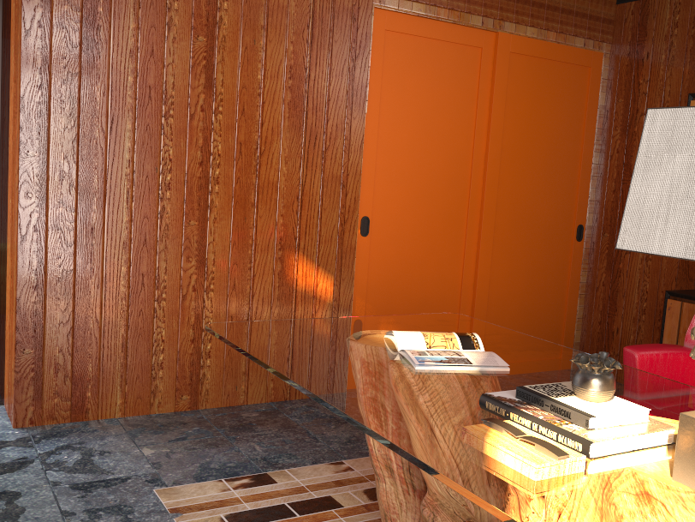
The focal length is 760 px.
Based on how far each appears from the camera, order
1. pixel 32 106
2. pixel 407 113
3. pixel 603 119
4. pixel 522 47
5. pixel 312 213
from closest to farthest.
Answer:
1. pixel 32 106
2. pixel 312 213
3. pixel 407 113
4. pixel 522 47
5. pixel 603 119

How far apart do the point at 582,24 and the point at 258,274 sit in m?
2.57

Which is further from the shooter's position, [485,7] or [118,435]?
[485,7]

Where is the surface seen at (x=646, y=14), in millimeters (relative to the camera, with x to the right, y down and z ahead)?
(1815, -1496, 4563)

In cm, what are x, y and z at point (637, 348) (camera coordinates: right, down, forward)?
(103, 31, 267)

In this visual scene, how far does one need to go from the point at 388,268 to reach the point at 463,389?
7.18ft

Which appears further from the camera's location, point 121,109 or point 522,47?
point 522,47

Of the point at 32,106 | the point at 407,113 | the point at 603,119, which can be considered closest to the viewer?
the point at 32,106

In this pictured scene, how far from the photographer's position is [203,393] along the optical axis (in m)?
3.75

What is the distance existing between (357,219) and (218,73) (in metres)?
1.04

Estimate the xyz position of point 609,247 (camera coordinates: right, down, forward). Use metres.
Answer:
(1.67, -0.09, 4.81)

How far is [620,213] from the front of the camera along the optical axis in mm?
4737

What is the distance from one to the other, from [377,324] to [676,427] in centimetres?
127

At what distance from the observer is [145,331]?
140 inches

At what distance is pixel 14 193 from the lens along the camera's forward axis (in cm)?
332

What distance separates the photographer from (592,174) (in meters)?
4.88

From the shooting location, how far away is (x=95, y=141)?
3.34m

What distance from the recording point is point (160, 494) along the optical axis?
9.10 feet

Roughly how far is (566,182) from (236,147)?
2226mm

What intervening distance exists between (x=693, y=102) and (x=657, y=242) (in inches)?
115

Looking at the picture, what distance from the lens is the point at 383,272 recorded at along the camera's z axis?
13.9ft

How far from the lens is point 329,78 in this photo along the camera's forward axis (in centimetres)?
385

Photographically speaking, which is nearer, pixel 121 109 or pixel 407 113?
pixel 121 109
